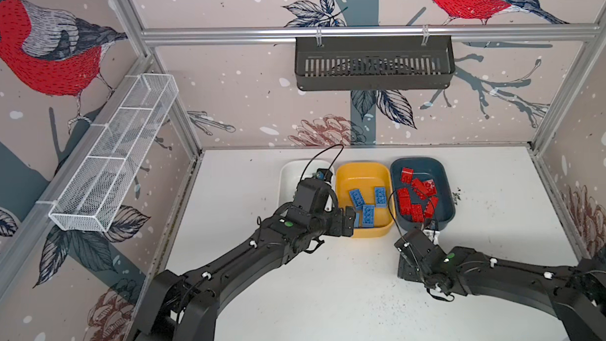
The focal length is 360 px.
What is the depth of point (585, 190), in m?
1.02
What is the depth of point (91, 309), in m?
0.79
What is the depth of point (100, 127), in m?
0.78
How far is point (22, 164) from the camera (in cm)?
63.3
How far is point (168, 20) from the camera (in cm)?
93.0
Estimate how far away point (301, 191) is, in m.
0.68
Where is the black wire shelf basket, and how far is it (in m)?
(346, 63), 1.081 m
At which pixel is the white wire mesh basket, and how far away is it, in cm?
(90, 201), 70.7 cm
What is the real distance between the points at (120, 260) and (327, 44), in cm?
75.4
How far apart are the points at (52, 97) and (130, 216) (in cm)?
34.3
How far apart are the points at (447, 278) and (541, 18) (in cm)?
74.5
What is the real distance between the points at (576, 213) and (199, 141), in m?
1.24
